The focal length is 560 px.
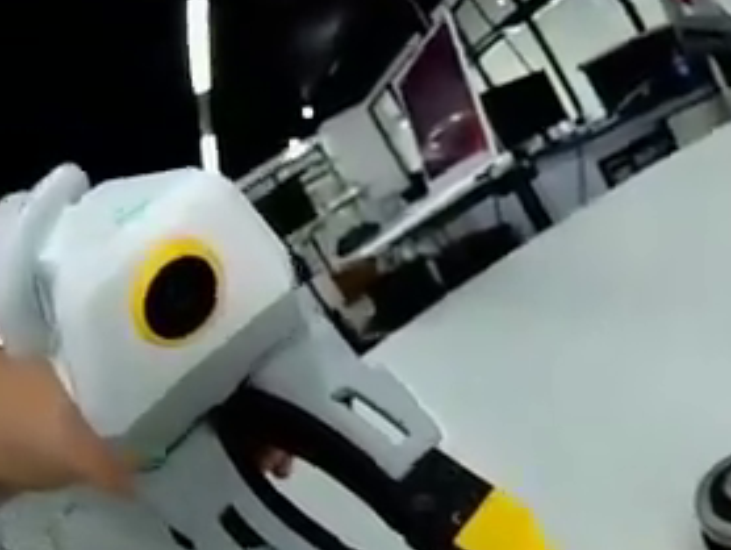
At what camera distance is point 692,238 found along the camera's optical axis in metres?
0.408

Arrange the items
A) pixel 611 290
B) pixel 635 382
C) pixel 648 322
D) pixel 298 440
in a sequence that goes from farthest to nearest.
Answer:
pixel 611 290
pixel 648 322
pixel 635 382
pixel 298 440

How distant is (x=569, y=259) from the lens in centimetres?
55.0

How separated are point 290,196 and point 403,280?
92.6 cm

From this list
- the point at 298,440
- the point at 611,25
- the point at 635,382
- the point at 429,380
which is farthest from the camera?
the point at 611,25

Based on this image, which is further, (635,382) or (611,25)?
(611,25)

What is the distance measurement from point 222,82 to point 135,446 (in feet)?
13.621

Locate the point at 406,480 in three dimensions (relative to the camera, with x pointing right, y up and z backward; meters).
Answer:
(0.010, -0.056, -0.145)

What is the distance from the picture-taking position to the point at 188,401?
152 mm

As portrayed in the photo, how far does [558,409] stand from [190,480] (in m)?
0.206

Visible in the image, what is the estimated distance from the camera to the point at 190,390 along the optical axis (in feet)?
0.497

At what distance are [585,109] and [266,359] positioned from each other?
399.6cm

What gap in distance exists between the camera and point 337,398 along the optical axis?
0.167 meters

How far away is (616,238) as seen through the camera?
0.527m

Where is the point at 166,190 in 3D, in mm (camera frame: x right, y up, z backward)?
(-54, 24, -143)

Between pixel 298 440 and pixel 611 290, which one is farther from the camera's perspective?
pixel 611 290

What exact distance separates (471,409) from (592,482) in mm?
146

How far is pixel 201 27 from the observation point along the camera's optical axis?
2.762m

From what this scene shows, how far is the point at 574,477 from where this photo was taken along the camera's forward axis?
0.216 meters

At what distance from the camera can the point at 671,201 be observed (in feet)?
1.799

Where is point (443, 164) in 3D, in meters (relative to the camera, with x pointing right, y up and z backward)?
(0.127, 0.193, -0.951)

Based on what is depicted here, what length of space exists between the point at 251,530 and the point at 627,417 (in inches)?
7.20

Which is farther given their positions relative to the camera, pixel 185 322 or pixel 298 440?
pixel 298 440
